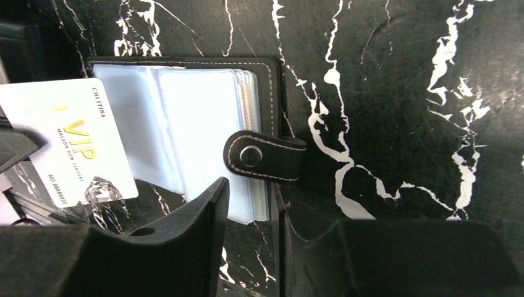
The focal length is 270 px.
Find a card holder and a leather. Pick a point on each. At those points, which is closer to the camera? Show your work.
Card holder: at (160, 100), depth: about 17.0 cm
Leather: at (277, 168), depth: about 13.6 cm
Compare the depths: 13.6 < 17.0
Answer: leather
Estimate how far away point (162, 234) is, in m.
0.069
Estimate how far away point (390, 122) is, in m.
0.111
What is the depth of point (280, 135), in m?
0.140
